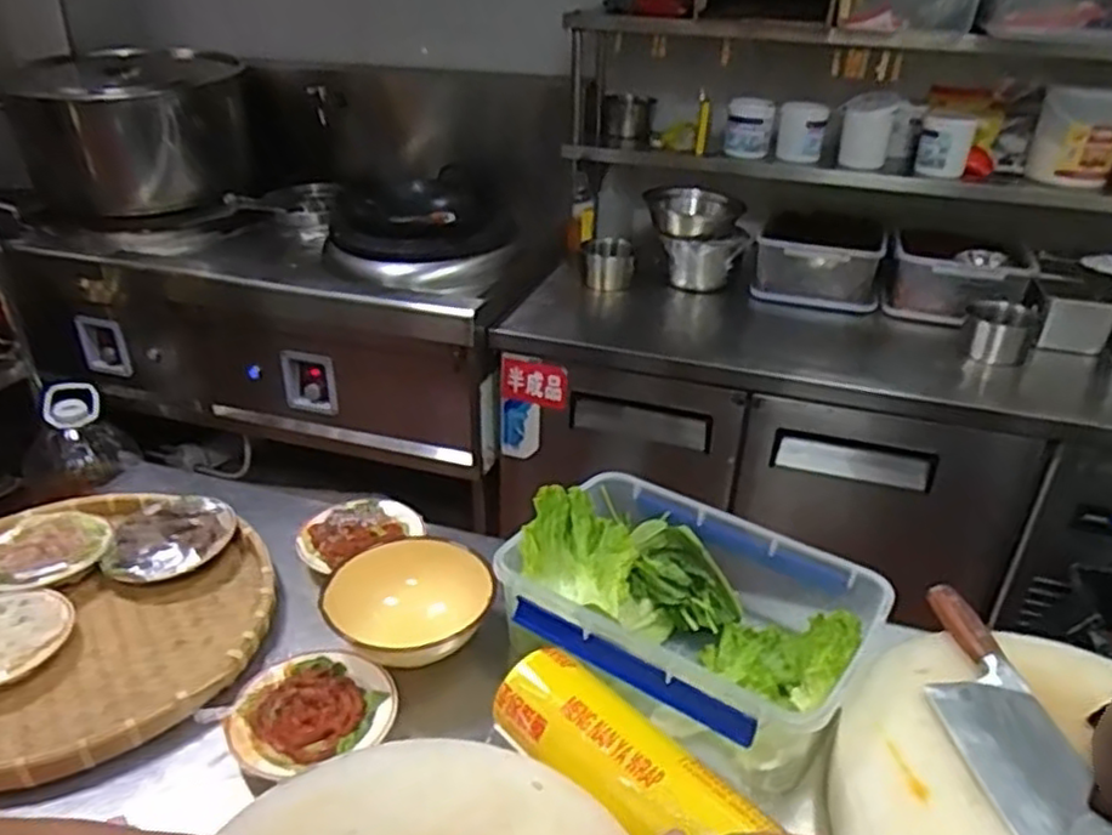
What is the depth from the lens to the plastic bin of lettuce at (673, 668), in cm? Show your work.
Edge pixels: (504, 541), (835, 717)
Actual size across the view ≈ 39.0 cm
Size in pixels = √((835 - 504)² + (717 - 541)²) = 375 px
Focal length ≈ 810 px
Depth = focal length × actual size / size in pixels = 810 × 39.0 / 375 = 84.2 cm
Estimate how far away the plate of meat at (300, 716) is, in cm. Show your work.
Edge pixels: (226, 742), (392, 678)
Actual size across the view ≈ 16.9 cm
Size in pixels = √((392 - 226)² + (742 - 678)²) = 178 px
Depth = focal length × actual size / size in pixels = 810 × 16.9 / 178 = 76.9 cm
